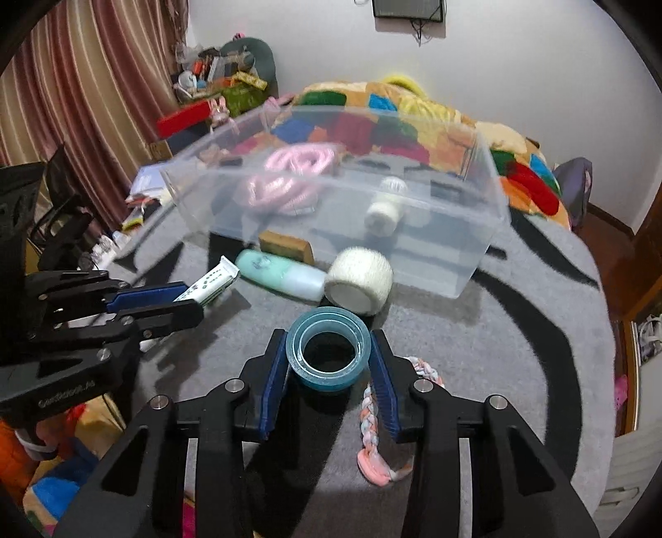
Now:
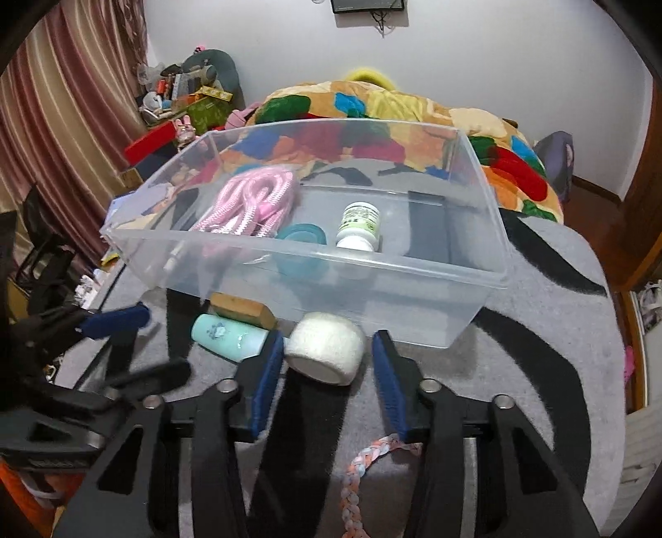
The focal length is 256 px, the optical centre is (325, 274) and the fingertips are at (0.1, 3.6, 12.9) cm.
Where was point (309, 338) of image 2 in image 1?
[349, 265]
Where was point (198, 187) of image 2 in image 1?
[241, 157]
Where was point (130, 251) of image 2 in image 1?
[184, 191]
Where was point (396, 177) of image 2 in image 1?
[420, 172]
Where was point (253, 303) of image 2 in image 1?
[298, 240]
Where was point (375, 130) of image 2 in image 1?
[404, 133]
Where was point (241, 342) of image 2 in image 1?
[283, 273]
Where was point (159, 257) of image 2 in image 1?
[209, 201]
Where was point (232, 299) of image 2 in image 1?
[280, 236]
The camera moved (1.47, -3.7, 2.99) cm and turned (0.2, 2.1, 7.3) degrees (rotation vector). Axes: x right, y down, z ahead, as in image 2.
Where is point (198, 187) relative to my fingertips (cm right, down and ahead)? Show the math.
In image 1: (241, 157)
Lens distortion: too large to triangulate
Depth ≈ 23.3 cm
Right of the camera ≈ -13.2 cm
Down from the camera ≈ -9.1 cm
Offset = (right, down, depth) - fingertips = (-13.2, -9.1, 23.3) - (0.1, 3.6, 12.9) = (-13.3, -12.7, 10.4) cm
Between the fingers? no
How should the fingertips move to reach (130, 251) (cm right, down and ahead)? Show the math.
In image 1: (184, 191)
Lens distortion: too large to triangulate
Depth ≈ 14.9 cm
Right of the camera ≈ -14.4 cm
Down from the camera ≈ -1.7 cm
Offset = (right, down, depth) - fingertips = (-14.4, -1.7, 14.9) - (0.1, 3.6, 12.9) = (-14.5, -5.3, 2.0) cm
Between the fingers? no
